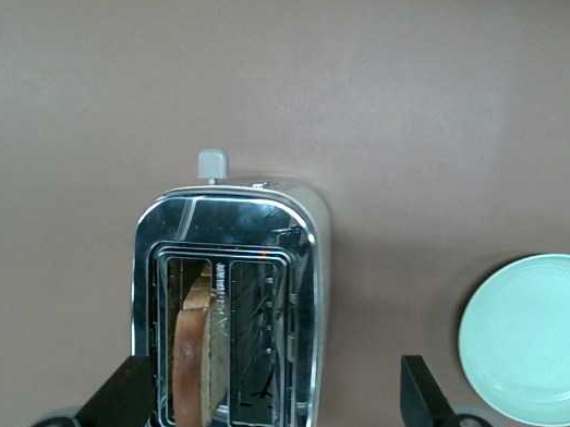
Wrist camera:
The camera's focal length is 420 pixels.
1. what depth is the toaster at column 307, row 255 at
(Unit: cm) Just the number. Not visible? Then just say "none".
32.2
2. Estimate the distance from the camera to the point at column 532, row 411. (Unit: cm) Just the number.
47.5
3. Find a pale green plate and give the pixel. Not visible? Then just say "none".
column 553, row 339
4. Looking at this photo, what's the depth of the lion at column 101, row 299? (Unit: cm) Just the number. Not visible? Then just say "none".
none
